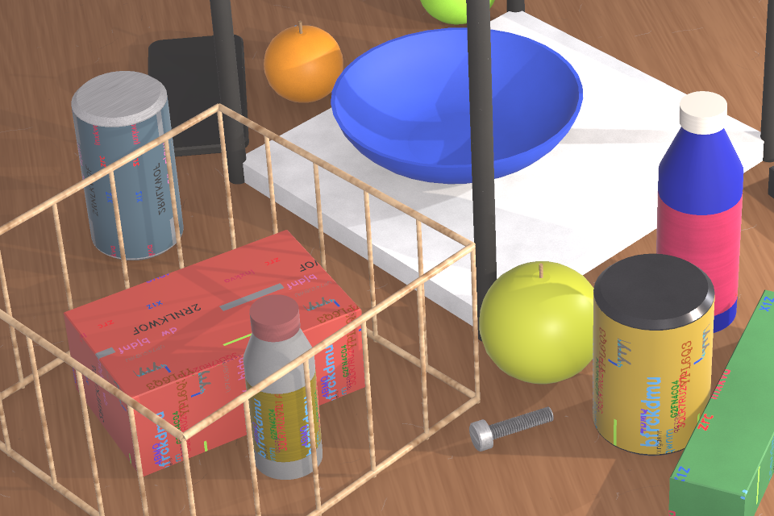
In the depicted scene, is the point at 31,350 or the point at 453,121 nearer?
the point at 31,350

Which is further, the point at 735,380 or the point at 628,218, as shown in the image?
the point at 628,218

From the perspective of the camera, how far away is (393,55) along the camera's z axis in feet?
5.943

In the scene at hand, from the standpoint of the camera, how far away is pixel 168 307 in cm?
156.0

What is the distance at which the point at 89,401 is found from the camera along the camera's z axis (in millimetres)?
1580

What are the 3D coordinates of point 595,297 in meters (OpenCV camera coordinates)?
(0.128, 0.024, 1.482)

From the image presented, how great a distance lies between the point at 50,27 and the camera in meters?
1.966

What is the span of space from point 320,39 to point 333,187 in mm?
148

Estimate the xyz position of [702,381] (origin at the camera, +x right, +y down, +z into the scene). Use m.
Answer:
(0.196, 0.077, 1.499)

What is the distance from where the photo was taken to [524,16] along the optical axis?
1912 millimetres

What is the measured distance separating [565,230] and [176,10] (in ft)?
1.497

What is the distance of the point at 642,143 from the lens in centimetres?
176.5

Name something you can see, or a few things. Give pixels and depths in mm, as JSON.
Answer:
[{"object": "bottle", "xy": [285, 395], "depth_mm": 1479}]

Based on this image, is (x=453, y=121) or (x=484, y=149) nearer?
(x=484, y=149)

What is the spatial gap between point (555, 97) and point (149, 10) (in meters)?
0.386

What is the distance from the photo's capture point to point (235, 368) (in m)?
1.521

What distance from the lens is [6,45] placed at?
1948 mm

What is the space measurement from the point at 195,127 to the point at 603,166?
31.3cm
